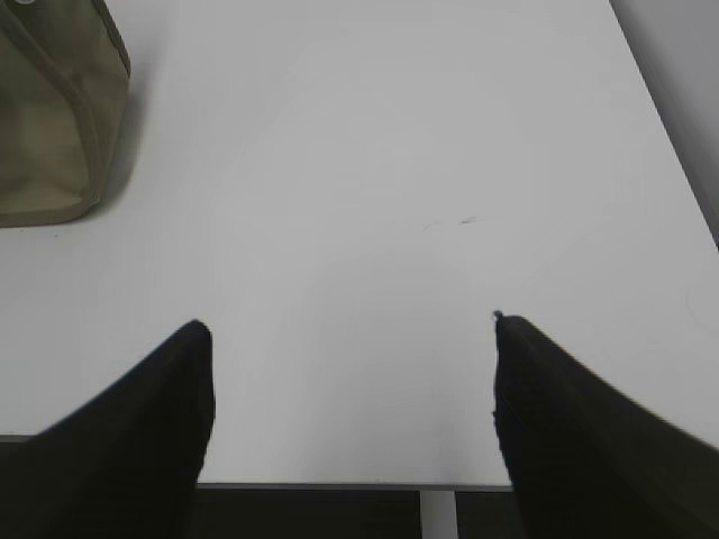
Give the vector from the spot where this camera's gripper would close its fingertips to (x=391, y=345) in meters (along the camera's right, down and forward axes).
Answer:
(0.020, 0.035, 0.225)

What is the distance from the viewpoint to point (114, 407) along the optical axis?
85mm

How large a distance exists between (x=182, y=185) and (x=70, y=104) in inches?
3.64

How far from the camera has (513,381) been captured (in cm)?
10.7

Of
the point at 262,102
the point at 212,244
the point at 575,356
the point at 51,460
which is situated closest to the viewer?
the point at 51,460

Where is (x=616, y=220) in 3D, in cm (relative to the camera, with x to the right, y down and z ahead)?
(18.4, -2.1, 40.2)

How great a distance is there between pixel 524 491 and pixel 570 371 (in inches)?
1.06

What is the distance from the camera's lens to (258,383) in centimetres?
33.3

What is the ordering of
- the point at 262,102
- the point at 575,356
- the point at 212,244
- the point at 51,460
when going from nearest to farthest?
1. the point at 51,460
2. the point at 575,356
3. the point at 212,244
4. the point at 262,102

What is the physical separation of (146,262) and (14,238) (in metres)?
0.098

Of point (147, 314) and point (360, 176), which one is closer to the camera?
point (147, 314)

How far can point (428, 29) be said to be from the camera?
1.703 feet

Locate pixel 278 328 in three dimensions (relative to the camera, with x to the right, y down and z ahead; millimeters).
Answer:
(-54, 51, 352)

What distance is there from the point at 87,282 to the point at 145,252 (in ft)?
0.135

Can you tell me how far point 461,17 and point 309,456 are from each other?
0.421 meters

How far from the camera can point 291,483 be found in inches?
11.91

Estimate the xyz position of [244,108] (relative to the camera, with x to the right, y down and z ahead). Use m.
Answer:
(-0.098, -0.117, 0.460)

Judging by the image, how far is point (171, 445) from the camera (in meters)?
0.094

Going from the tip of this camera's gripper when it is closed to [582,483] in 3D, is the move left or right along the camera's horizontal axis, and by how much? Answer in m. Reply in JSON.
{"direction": "right", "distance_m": 0.033}

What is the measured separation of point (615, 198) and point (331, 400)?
0.257 metres

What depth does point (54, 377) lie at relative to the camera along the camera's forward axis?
1.096 ft

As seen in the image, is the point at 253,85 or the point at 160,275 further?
the point at 253,85

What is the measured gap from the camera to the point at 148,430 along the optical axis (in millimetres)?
85

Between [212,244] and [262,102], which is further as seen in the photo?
[262,102]

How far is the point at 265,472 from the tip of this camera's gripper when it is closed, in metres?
0.215

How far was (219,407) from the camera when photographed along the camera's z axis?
32.4 centimetres

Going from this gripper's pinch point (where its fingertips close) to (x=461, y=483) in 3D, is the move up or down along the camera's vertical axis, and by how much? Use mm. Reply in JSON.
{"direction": "down", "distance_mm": 103}
